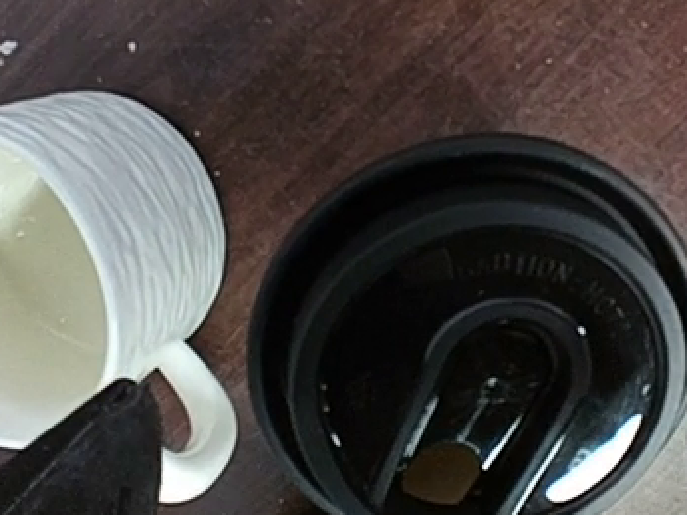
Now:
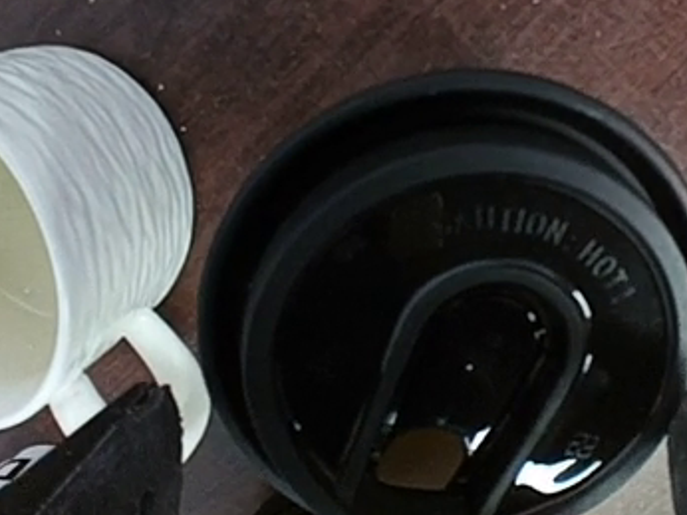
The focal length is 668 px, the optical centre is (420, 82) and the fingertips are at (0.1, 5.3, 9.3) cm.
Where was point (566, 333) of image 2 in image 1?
[571, 362]
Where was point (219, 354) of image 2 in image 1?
[266, 382]
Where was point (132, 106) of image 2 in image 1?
[171, 151]
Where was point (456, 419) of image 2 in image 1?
[473, 438]
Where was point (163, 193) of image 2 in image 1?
[200, 234]
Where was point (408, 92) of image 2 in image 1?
[436, 154]
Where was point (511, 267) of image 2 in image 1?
[523, 305]
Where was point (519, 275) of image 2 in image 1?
[530, 312]
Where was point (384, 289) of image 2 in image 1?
[413, 324]
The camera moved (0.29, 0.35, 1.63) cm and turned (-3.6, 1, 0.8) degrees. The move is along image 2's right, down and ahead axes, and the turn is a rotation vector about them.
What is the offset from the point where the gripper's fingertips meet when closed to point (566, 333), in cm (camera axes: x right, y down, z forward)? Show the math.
Match in image 1: (571, 362)
Lens distortion: too large to triangulate
Estimated depth ≈ 9.2 cm
Right of the camera ≈ 2.2 cm
Down from the camera ≈ 3.7 cm
From the fingertips = (right, down, depth) - fingertips = (2.2, 3.7, 9.2) - (0.1, 5.3, 9.3) = (2.1, -1.6, -0.1) cm
Would closing now pinch that exact spot? maybe
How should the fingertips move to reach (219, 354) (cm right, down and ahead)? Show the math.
Match in image 1: (266, 382)
Lens distortion: large, but it has little effect on this depth
Without the rotation = (266, 382) rotated by (3.6, -1, -0.8) degrees = (262, 336)
Parallax in x = 262 - 219 = 43 px
Pixels from centre = 262 - 420 = -158 px
Depth = (focal length * move right - pixels from centre * move ahead) / parallax = (668 * 0.29 - (-158) * 1.63) / 43 = (193.72 - (-257.54)) / 43 = 451.26 / 43 = 10.5 cm
Right of the camera ≈ -3.5 cm
Down from the camera ≈ 4.7 cm
From the fingertips = (right, down, depth) - fingertips = (-3.5, 4.7, 10.5) - (0.1, 5.3, 9.3) = (-3.6, -0.6, 1.2) cm
Would closing now pinch that exact spot? maybe
